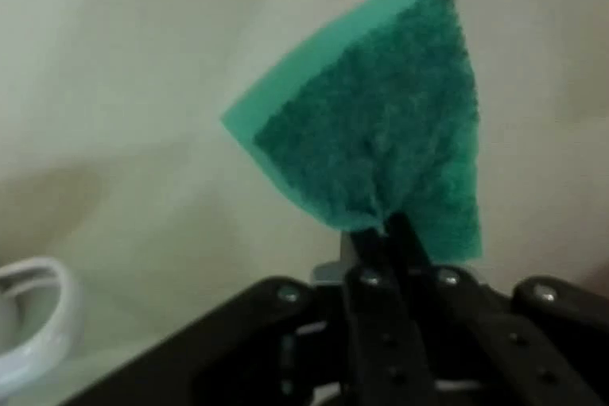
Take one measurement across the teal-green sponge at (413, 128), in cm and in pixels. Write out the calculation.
Physical span ≈ 5.3 cm
Edge pixels: (312, 214), (473, 78)
Span in pixels = √((473 − 312)² + (214 − 78)²) = 211 px
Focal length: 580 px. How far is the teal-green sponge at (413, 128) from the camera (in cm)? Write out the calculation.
Distance = focal length × physical span ÷ span in pixels = 580 × 5.3 ÷ 211 = 14.6 cm
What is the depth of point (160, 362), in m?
0.099
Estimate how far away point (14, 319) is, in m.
0.219
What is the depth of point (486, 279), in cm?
30.0
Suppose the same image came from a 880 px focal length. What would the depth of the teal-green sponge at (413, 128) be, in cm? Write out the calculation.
Distance = focal length × physical span ÷ span in pixels = 880 × 5.3 ÷ 211 = 22.1 cm
